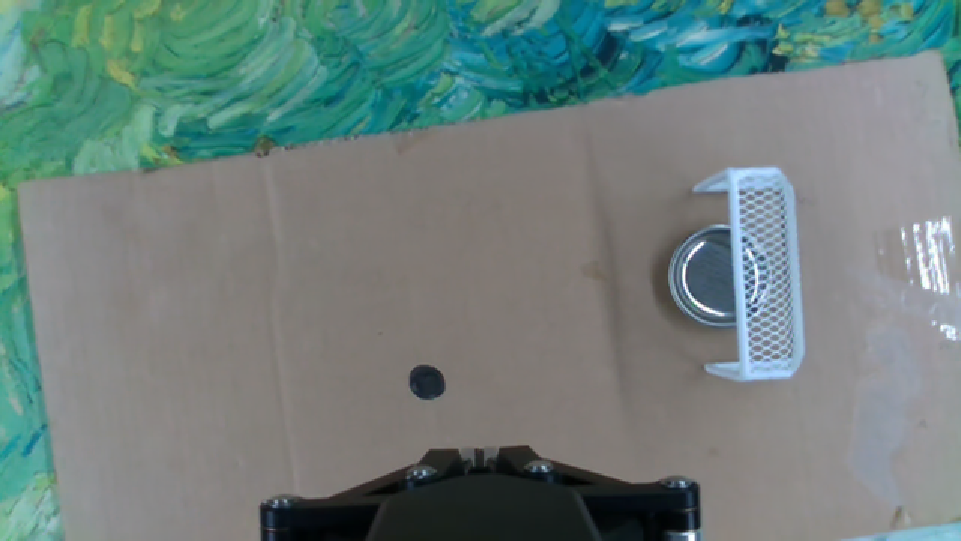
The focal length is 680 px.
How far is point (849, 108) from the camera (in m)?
0.407
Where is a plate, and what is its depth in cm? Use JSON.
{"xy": [713, 278], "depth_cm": 39.6}
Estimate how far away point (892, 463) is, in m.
0.397
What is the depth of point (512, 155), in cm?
40.5
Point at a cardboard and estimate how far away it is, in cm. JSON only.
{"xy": [376, 257], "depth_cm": 40.0}
